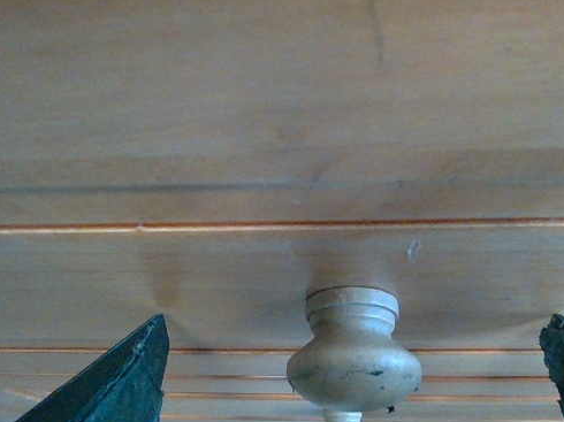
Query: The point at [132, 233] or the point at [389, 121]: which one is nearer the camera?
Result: The point at [389, 121]
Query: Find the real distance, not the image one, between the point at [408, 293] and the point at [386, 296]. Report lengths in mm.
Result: About 5 millimeters
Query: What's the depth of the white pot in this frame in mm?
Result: Not in view
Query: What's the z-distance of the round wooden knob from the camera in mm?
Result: About 75 millimeters
